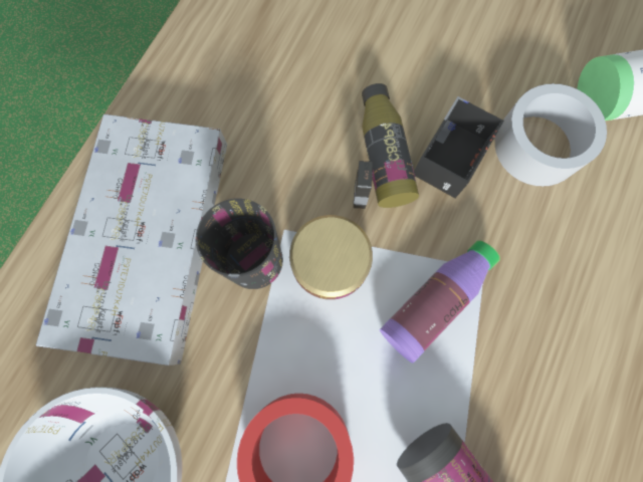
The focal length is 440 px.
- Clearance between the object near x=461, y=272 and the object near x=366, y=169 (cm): 10 cm
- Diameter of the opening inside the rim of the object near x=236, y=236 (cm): 7 cm
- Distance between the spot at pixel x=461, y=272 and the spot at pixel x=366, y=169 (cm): 14 cm
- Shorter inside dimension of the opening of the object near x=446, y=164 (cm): 5 cm
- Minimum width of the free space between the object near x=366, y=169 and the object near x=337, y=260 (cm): 2 cm
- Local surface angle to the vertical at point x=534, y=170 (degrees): 0 degrees
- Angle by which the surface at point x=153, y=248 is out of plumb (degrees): 90 degrees
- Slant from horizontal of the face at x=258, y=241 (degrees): 0 degrees
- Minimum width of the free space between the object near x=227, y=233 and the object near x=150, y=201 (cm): 2 cm
